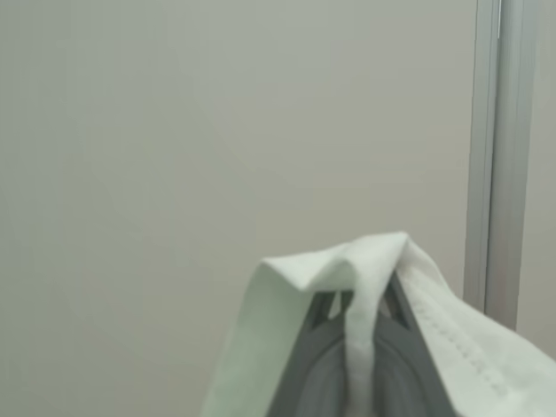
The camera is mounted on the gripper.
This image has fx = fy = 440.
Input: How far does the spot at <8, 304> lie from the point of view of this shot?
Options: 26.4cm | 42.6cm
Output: 42.6cm
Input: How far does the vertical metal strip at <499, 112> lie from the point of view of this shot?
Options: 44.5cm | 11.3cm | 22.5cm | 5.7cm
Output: 44.5cm
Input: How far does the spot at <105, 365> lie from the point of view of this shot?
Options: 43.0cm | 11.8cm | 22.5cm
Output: 43.0cm
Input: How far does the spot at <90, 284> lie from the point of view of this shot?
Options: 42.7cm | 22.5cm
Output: 42.7cm
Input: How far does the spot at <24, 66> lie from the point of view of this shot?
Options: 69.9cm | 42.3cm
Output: 42.3cm
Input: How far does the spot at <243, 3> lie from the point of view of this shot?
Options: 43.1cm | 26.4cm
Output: 43.1cm
